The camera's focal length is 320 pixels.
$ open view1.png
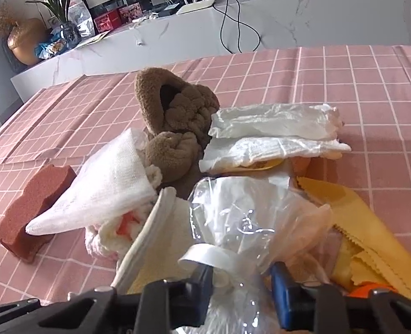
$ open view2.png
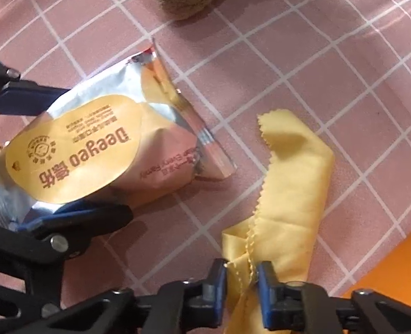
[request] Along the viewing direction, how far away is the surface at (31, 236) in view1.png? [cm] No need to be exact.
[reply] That's 29 centimeters.
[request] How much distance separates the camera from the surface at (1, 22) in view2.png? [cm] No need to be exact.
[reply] Close to 19 centimeters.
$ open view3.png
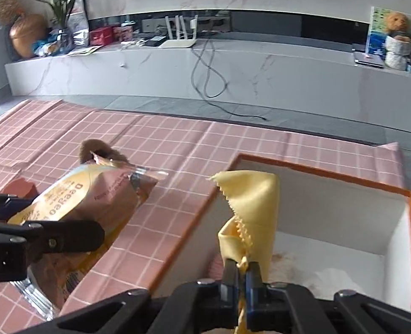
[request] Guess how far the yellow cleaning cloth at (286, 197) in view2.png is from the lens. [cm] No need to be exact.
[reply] I'd estimate 16 centimeters.
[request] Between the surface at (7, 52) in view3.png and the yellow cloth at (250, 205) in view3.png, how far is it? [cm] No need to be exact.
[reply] Somewhere around 290 centimeters.
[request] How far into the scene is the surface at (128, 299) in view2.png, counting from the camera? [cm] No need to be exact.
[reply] The camera is 10 centimeters from the surface at (128, 299) in view2.png.
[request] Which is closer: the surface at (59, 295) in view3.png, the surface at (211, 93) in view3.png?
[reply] The surface at (59, 295) in view3.png.
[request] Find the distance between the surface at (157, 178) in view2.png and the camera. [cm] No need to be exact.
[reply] The camera is 15 centimeters from the surface at (157, 178) in view2.png.
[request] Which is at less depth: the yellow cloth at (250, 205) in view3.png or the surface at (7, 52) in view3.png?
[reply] The yellow cloth at (250, 205) in view3.png, I think.
